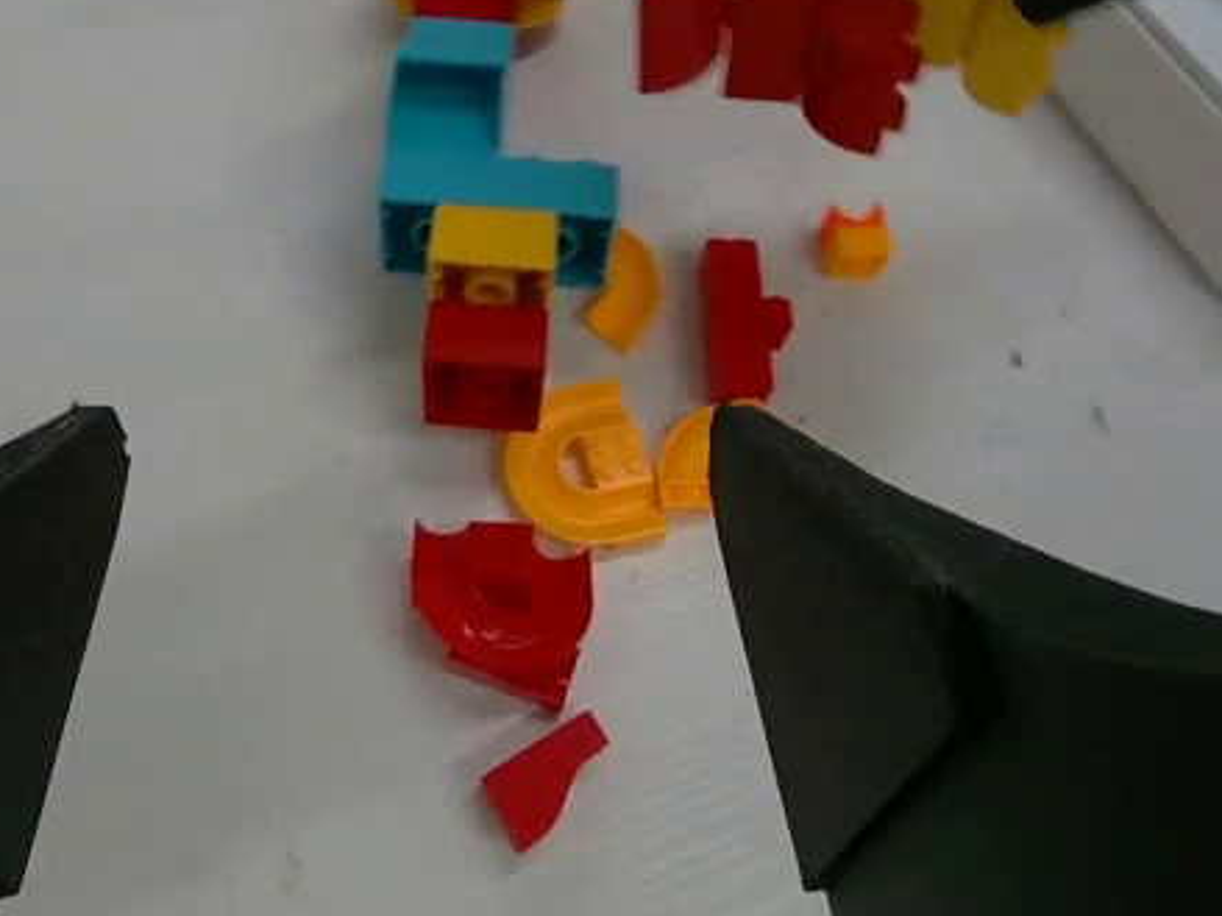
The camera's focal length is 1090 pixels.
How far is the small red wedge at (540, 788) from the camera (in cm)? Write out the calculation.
Real size ≈ 3.1 cm
Edge pixels: (497, 817), (604, 747)
Size in pixels = sqrt((604 - 497)^2 + (817 - 747)^2) = 128 px
Depth = focal length * real size / size in pixels = 1090 * 3.1 / 128 = 26.4 cm
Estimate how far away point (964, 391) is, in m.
0.32
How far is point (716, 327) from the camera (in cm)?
31.8
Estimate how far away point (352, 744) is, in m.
0.28
